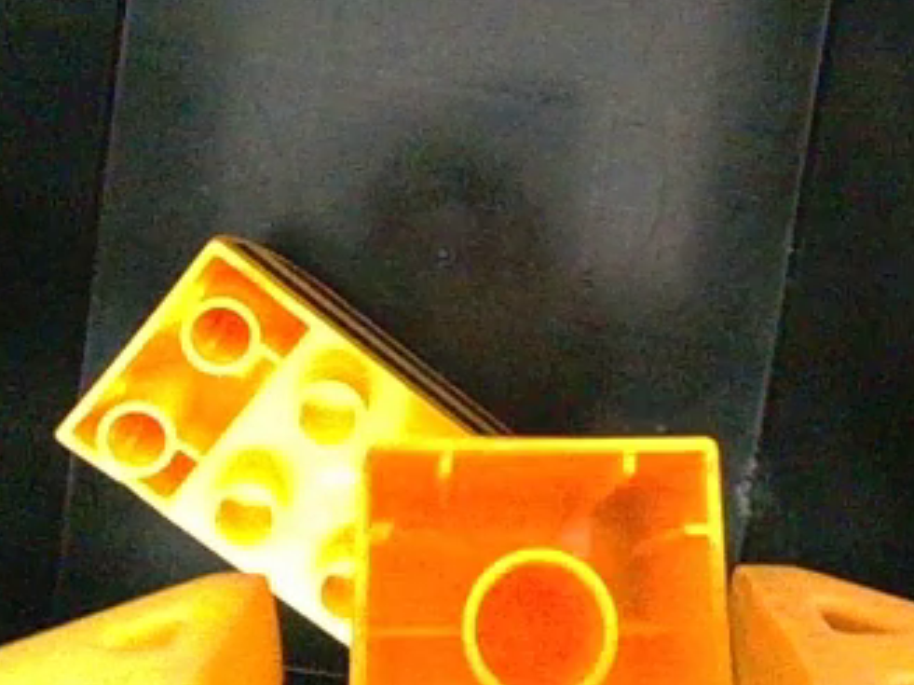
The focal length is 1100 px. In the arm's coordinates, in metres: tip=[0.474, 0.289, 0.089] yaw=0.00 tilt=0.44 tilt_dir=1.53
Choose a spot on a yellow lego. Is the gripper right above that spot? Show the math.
Yellow lego: pixel (250, 426)
Spot straight below the gripper: (489, 463)
Offset right in the image ≈ -0.029 m
Offset up in the image ≈ 0.010 m
Image right, in the arm's axes = (cos(yaw), sin(yaw)) = (cos(0.00), sin(0.00)) = (1.000, 0.000)
Image up, in the arm's axes = (-sin(yaw), cos(yaw)) = (0.000, 1.000)
Move = offset right · image right + offset up · image up = -0.029 · (1.000, 0.000) + 0.010 · (0.000, 1.000) = (-0.029, 0.010) m
New position = tip + move = (0.474, 0.289) + (-0.029, 0.010) = (0.445, 0.299) m
Length of the move = √((-0.029)² + 0.010²) = 0.031 m
Lined up (within 0.02 m)? 0.031 ≥ 0.02, so no
